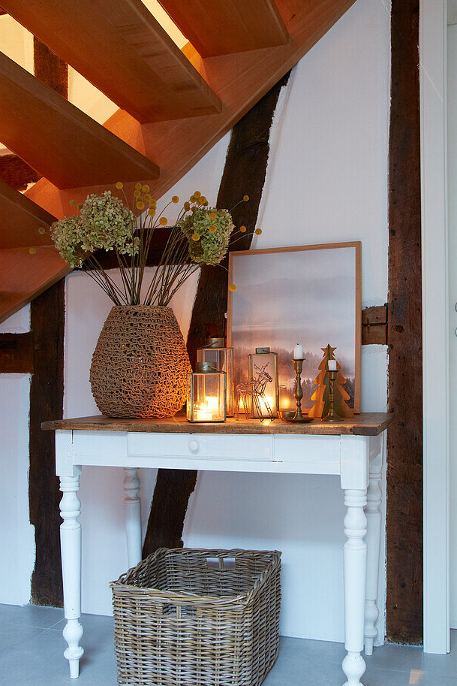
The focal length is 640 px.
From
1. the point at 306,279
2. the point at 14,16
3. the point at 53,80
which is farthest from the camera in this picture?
the point at 53,80

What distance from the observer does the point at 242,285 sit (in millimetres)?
2319

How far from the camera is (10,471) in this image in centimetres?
258

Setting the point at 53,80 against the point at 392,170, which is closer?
the point at 392,170

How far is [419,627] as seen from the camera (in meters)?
2.07

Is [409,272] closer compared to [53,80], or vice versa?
[409,272]

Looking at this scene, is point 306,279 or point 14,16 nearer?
point 14,16

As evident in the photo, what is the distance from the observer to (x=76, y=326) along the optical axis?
252 cm

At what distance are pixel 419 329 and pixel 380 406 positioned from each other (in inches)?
11.3

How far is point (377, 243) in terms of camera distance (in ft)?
7.15

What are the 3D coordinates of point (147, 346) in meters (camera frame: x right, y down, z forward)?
(-0.25, 0.01, 2.02)

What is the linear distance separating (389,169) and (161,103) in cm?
83

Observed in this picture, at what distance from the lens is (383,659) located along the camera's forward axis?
1997 millimetres

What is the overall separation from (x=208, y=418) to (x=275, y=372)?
0.32 m

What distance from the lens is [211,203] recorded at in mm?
2391

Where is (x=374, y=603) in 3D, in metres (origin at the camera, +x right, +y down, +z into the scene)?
(0.48, 0.85, 2.06)

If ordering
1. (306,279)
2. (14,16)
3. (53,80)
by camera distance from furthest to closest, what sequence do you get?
(53,80) → (306,279) → (14,16)

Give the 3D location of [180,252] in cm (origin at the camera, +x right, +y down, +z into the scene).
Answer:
(-18, -34, 241)

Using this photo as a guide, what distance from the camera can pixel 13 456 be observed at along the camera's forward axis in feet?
8.46

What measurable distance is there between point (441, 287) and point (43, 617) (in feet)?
6.17

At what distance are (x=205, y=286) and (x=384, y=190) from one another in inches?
28.1

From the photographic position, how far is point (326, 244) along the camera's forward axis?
7.24 ft

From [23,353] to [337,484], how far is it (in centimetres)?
133
